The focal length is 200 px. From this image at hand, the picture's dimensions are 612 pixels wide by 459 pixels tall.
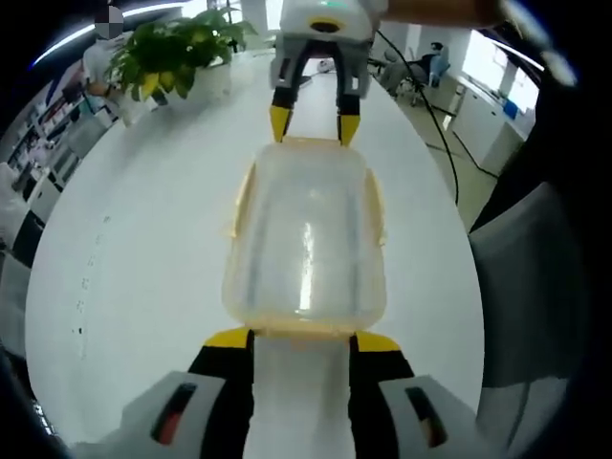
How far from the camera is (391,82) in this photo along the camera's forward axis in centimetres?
201.0

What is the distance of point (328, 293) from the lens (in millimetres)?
180

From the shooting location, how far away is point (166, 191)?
0.857 feet

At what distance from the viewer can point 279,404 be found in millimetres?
137

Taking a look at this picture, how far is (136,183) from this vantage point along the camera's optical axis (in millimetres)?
278

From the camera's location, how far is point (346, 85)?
0.502 feet

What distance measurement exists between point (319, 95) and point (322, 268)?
1.515 ft

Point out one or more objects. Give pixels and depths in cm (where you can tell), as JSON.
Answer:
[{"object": "round white table", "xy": [143, 250], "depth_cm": 21.1}, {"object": "black cable", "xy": [444, 142]}, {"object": "clear plastic food container", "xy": [304, 238]}, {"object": "potted plant", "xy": [172, 56]}, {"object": "grey mesh chair", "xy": [531, 288]}]

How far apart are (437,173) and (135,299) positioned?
498 millimetres

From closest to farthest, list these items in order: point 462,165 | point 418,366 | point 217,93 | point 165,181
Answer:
point 418,366
point 165,181
point 217,93
point 462,165

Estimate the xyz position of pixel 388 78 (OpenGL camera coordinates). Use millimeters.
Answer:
(1189, 2203, -1992)

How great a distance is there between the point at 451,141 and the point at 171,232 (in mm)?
2838

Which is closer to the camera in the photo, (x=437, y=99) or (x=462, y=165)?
(x=462, y=165)

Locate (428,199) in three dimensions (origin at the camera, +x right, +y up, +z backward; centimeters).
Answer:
(18.6, 5.5, -25.6)

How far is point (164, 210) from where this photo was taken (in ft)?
0.797

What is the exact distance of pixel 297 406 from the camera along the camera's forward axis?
0.446 feet

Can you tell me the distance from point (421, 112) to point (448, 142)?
28.68 inches

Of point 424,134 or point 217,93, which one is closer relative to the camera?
point 217,93
